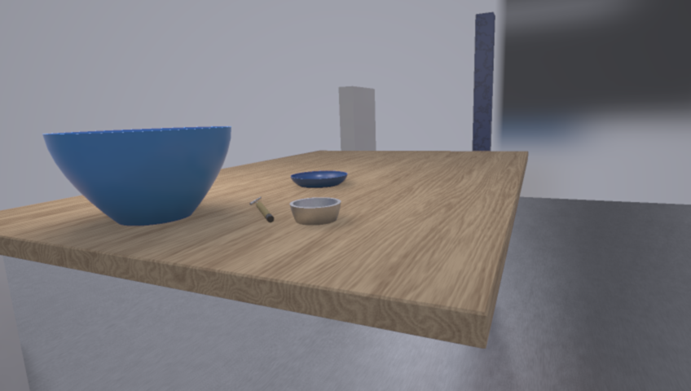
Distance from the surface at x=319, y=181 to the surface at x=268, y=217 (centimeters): 26.6
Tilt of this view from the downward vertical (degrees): 79
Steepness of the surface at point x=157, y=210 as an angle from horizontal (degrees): 52
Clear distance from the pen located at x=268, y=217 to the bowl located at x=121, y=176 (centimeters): 7.5
